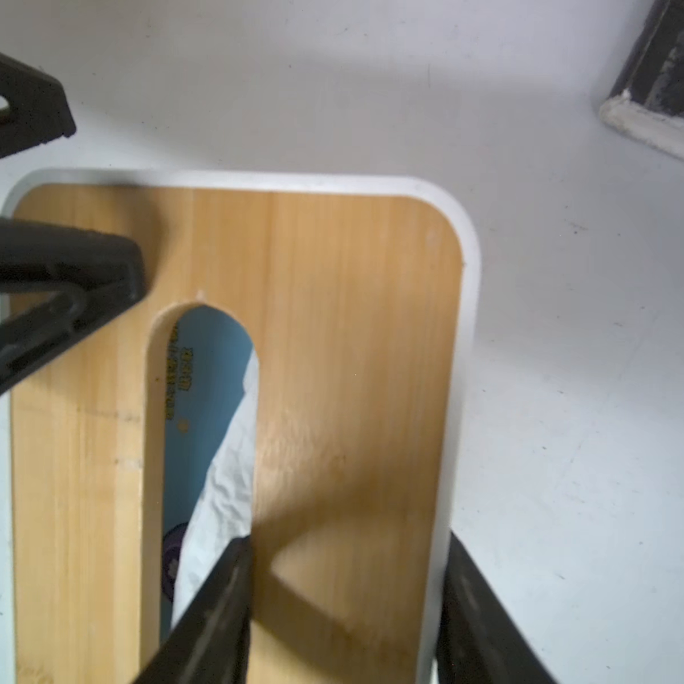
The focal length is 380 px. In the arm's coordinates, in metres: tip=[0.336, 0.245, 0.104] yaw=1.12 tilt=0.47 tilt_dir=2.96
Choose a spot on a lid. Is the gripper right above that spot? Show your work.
Lid: pixel (349, 355)
Spot straight below the gripper: (339, 558)
Gap right in the image ≈ 0.003 m
Gap up in the image ≈ 0.047 m
Image right, in the arm's axes = (cos(yaw), sin(yaw)) = (cos(1.12), sin(1.12)) = (0.436, 0.900)
Image up, in the arm's axes = (-sin(yaw), cos(yaw)) = (-0.900, 0.436)
Move = gap right × image right + gap up × image up = 0.003 × (0.436, 0.900) + 0.047 × (-0.900, 0.436) = (-0.041, 0.023) m
Target = tip + move = (0.336, 0.245) + (-0.041, 0.023) = (0.295, 0.268) m
Length of the move = √((-0.041)² + 0.023²) = 0.047 m
Lined up (within 0.02 m)? 0.047 ≥ 0.02, so no
